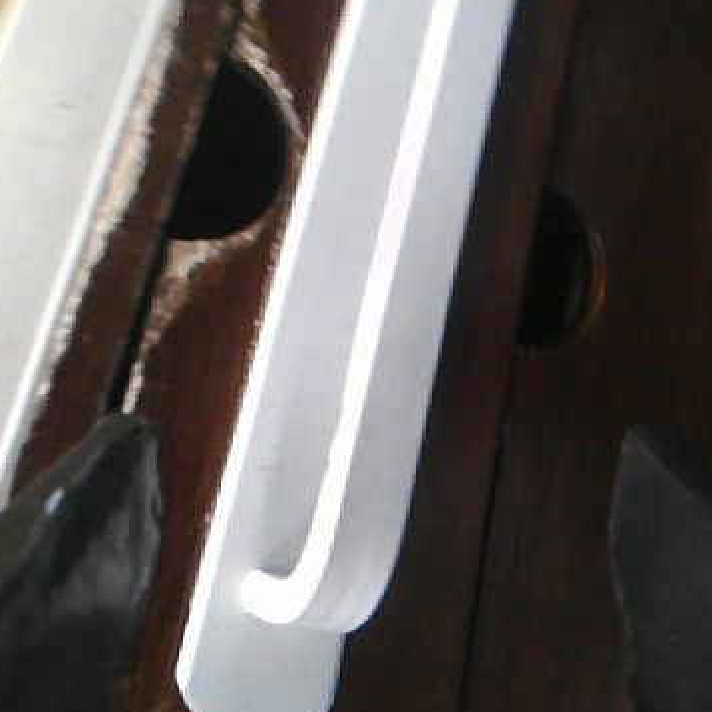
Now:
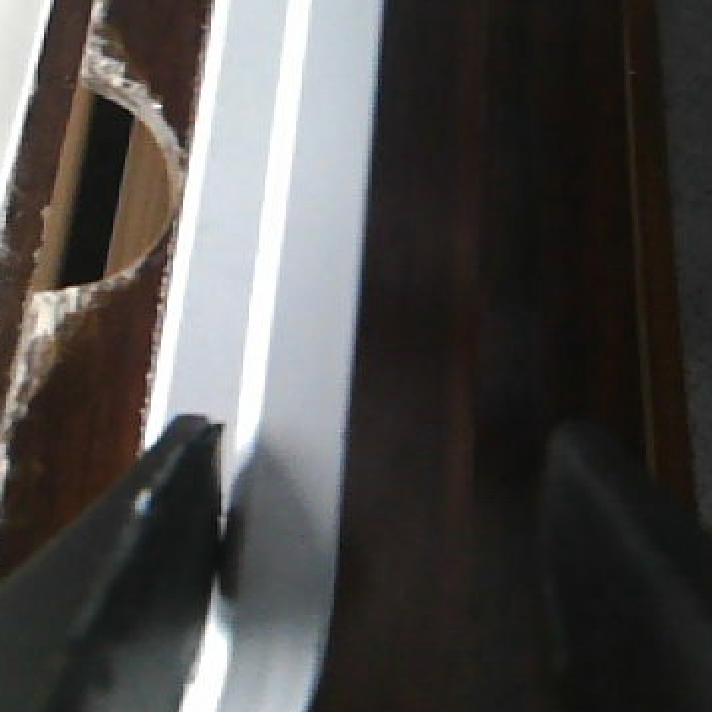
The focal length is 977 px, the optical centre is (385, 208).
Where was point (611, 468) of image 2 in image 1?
on the gripper
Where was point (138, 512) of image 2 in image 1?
on the gripper
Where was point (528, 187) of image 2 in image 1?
out of view
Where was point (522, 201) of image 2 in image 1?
out of view
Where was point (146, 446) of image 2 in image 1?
on the gripper
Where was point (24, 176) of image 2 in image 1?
out of view
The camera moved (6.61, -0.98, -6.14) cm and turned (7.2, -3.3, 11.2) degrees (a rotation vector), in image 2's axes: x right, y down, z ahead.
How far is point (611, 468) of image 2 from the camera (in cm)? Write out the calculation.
Same point in image 1: it moves with the camera, so can't triangulate
Depth by eye ≈ 10.8 cm
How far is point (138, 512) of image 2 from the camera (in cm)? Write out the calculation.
Same point in image 1: it moves with the camera, so can't triangulate
Depth by eye ≈ 9.8 cm
